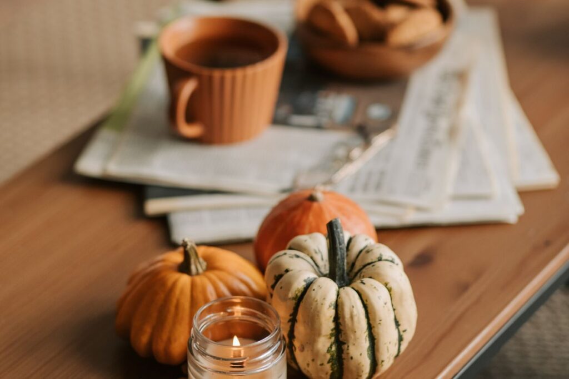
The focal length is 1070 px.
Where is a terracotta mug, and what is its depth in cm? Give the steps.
Location: (221, 76)
Endpoints: (216, 17), (227, 142)
Size in the image = sqrt((227 - 216)^2 + (142 - 17)^2) = 125 px
True size ≈ 8.8 cm
Depth = focal length * true size / size in the image = 1070 * 8.8 / 125 = 75.3 cm
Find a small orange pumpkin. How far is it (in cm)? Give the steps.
Location: (180, 297)
Endpoints: (119, 335), (241, 257)
Size in the image = sqrt((241 - 119)^2 + (335 - 257)^2) = 145 px
True size ≈ 7.7 cm
Depth = focal length * true size / size in the image = 1070 * 7.7 / 145 = 56.8 cm
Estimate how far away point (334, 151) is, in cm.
76.0
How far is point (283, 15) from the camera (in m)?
0.941
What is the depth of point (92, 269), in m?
0.650
